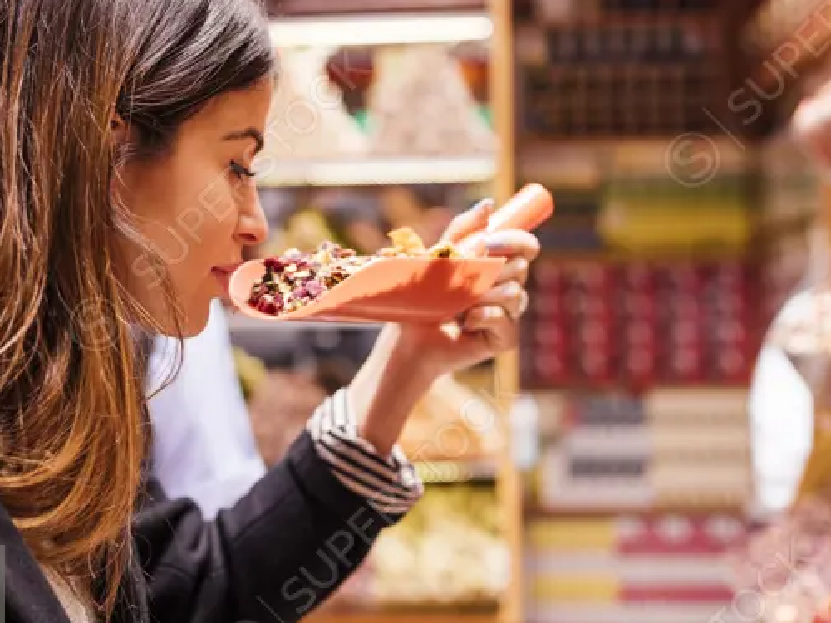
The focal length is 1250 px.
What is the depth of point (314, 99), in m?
3.699
